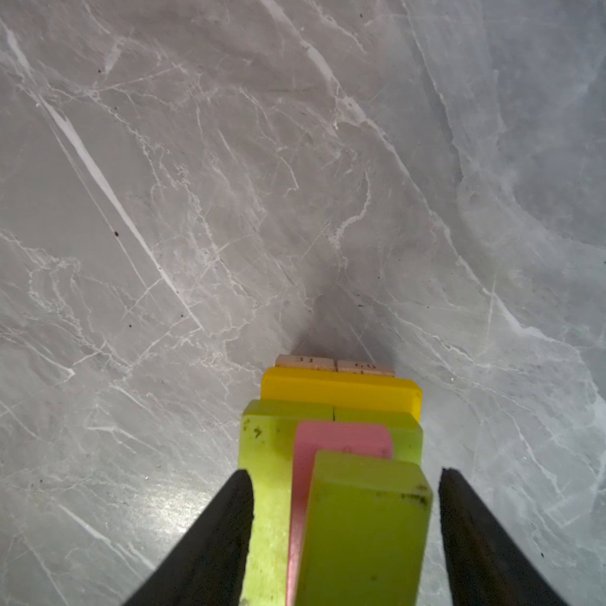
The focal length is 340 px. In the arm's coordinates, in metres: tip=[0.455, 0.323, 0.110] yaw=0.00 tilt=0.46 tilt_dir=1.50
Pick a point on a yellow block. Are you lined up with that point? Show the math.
Yellow block: at (365, 392)
Spot straight below the gripper: (342, 488)
Offset right in the image ≈ 0.010 m
Offset up in the image ≈ 0.016 m
Image right, in the arm's axes = (cos(yaw), sin(yaw)) = (cos(0.00), sin(0.00)) = (1.000, 0.000)
Image up, in the arm's axes = (-sin(yaw), cos(yaw)) = (0.000, 1.000)
Move = offset right × image right + offset up × image up = 0.010 × (1.000, 0.000) + 0.016 × (0.000, 1.000) = (0.010, 0.016) m
New position = tip + move = (0.455, 0.323) + (0.010, 0.016) = (0.465, 0.339) m
Distance to move = √(0.010² + 0.016²) = 0.019 m
Lined up (within 0.02 m)? 0.019 < 0.02, so yes
